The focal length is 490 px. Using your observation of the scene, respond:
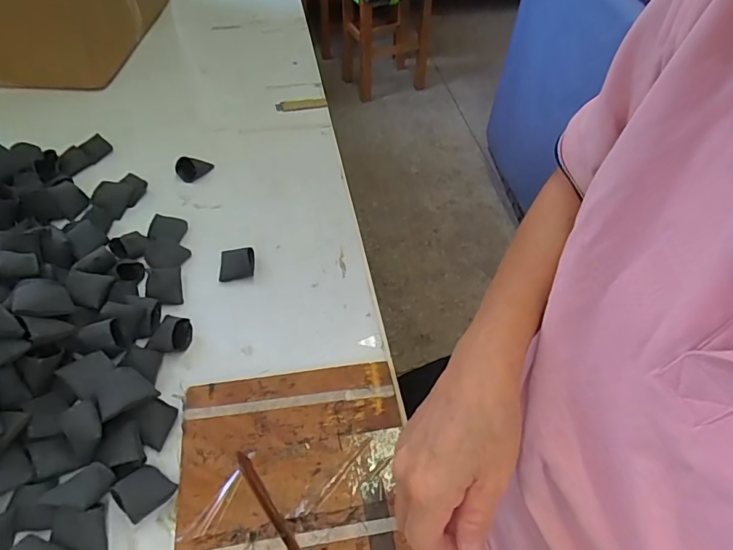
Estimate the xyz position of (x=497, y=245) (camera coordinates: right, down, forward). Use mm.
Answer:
(433, -97, 1611)

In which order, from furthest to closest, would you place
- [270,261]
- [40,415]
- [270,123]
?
[270,123]
[270,261]
[40,415]

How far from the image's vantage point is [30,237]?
18.61 inches

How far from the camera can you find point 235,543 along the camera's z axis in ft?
1.13

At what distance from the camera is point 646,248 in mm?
255

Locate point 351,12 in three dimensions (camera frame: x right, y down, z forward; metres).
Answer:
(-0.060, -1.022, 1.896)

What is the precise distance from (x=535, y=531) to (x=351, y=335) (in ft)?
0.75

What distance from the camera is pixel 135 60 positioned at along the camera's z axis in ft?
2.44

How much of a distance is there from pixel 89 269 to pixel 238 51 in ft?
1.66

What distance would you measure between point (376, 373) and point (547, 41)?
52.72 inches

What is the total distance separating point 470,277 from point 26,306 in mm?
1272

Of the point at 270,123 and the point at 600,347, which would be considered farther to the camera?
the point at 270,123

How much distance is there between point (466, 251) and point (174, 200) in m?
1.14

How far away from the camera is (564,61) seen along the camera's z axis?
141.1 cm

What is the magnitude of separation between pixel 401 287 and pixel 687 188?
4.094ft

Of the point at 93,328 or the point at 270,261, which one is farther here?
the point at 270,261

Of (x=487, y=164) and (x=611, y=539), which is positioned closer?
(x=611, y=539)

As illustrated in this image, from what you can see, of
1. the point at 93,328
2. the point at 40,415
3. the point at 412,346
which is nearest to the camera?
the point at 40,415

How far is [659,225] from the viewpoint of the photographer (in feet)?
0.81

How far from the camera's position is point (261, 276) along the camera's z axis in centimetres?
51.7

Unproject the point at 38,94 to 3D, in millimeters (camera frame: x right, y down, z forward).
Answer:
(-487, -267, 722)

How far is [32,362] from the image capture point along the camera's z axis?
0.39 m

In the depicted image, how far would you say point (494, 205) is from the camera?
175.8 centimetres
